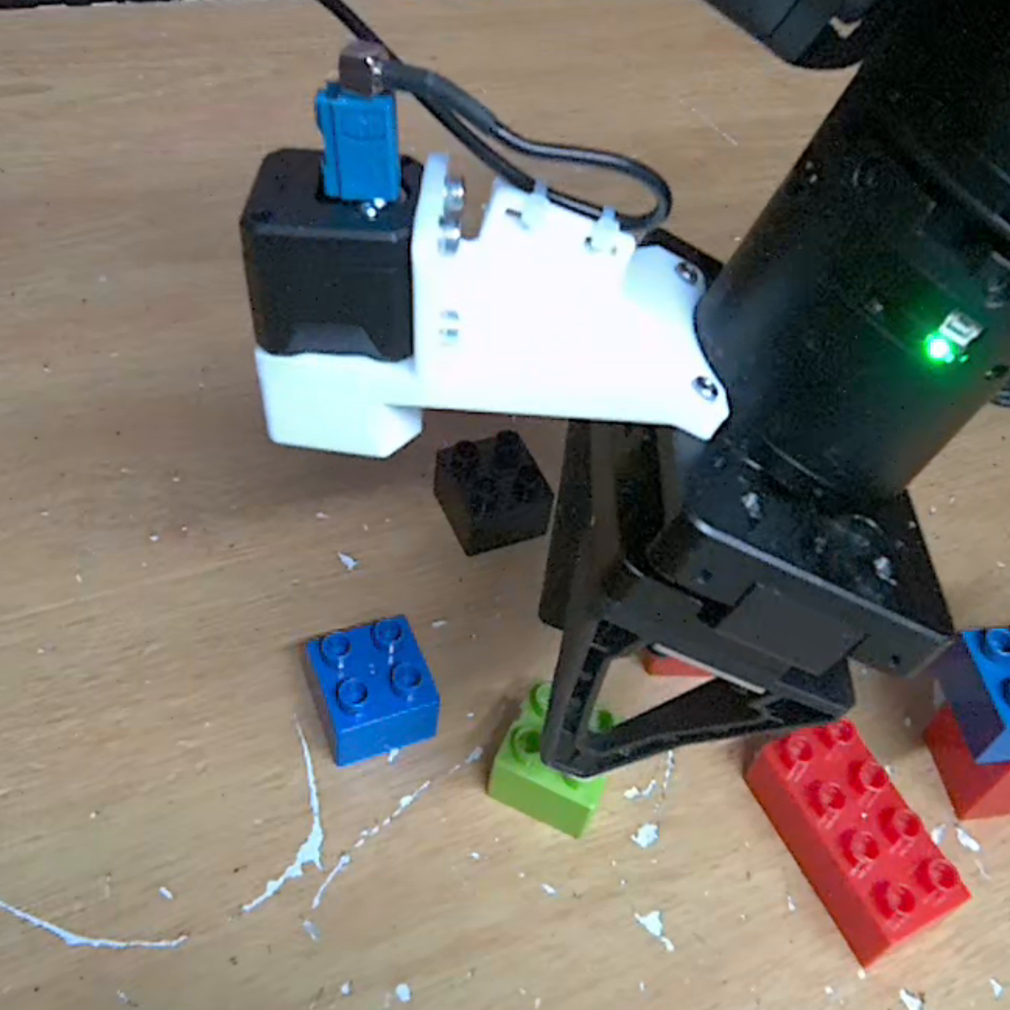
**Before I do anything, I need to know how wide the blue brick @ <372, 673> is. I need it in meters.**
0.033

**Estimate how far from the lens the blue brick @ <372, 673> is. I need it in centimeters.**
30.7

